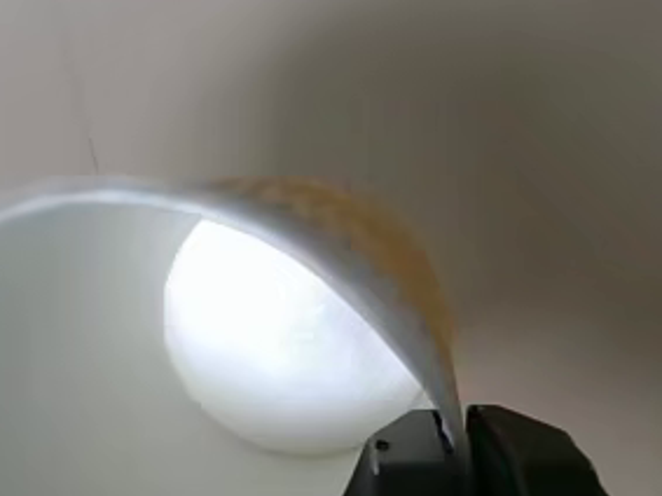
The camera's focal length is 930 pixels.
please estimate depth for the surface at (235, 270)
17.0 cm, roughly.
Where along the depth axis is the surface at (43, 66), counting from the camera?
Around 26.5 cm.
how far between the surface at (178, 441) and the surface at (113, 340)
2.2 cm
